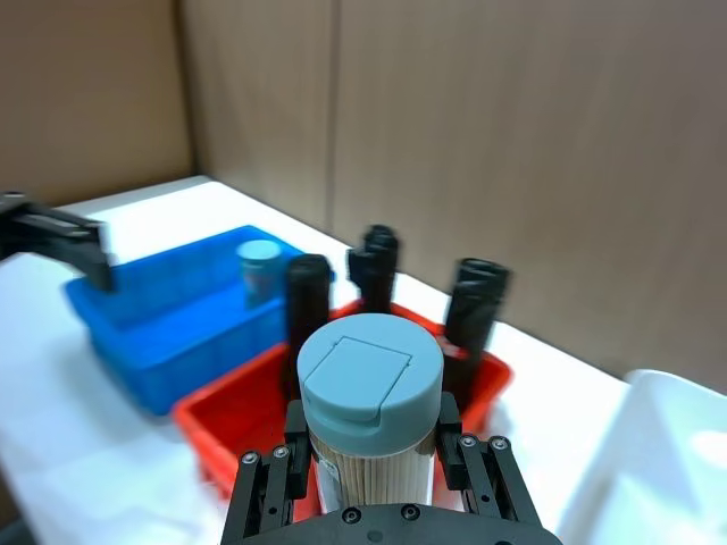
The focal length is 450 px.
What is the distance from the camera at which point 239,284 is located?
0.606 metres

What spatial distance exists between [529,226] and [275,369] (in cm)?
32.6

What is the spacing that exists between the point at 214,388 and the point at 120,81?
2.204ft

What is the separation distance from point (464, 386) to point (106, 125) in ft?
2.496

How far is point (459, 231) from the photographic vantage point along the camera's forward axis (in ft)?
1.908

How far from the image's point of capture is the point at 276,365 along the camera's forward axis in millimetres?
401

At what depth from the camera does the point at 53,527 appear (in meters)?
0.329

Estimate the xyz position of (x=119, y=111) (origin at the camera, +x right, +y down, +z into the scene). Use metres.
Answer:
(-0.432, -0.289, 0.793)

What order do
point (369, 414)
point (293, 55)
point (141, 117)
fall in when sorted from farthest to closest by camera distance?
1. point (141, 117)
2. point (293, 55)
3. point (369, 414)

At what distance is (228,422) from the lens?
37.9 cm

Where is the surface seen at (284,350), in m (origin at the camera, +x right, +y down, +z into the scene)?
(-0.069, 0.069, 0.402)

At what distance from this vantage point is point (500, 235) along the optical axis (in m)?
0.545

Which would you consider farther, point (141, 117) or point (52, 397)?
point (141, 117)

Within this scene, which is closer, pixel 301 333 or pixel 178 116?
pixel 301 333

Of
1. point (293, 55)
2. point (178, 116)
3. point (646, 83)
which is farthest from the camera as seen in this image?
point (178, 116)

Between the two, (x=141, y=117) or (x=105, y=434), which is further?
(x=141, y=117)

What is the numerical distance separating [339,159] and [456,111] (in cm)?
21.2

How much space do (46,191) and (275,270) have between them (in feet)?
1.681

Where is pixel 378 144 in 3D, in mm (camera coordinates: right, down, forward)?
(24, -178, 618)

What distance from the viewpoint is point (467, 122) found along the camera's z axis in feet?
1.709

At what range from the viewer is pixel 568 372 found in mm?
511

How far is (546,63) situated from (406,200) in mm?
243

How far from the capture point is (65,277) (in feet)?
1.942
